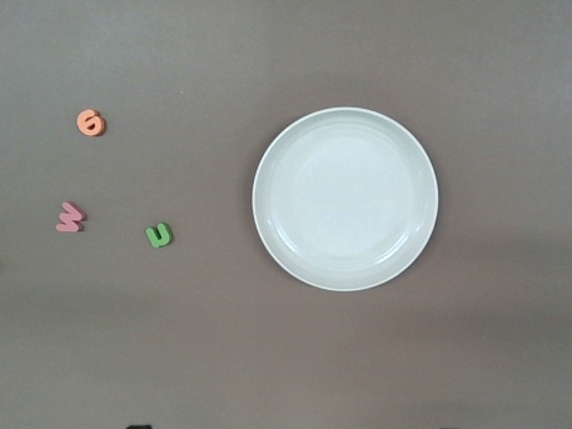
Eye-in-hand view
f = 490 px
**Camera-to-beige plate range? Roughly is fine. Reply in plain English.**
Maybe 54 cm.

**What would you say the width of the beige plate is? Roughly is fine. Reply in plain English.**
Around 20 cm, I'd say.

